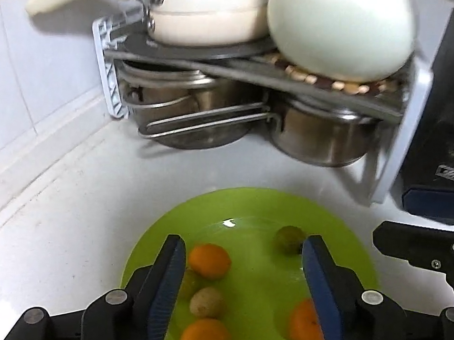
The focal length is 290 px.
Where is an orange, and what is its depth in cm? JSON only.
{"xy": [209, 261], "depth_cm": 23.1}
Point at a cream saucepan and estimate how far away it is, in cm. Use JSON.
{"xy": [209, 6], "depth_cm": 28.3}
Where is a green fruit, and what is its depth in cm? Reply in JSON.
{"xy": [289, 238], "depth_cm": 25.3}
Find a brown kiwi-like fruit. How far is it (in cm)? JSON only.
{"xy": [205, 303], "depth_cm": 20.2}
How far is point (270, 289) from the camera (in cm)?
23.9
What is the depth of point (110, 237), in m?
0.277
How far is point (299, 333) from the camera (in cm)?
18.4
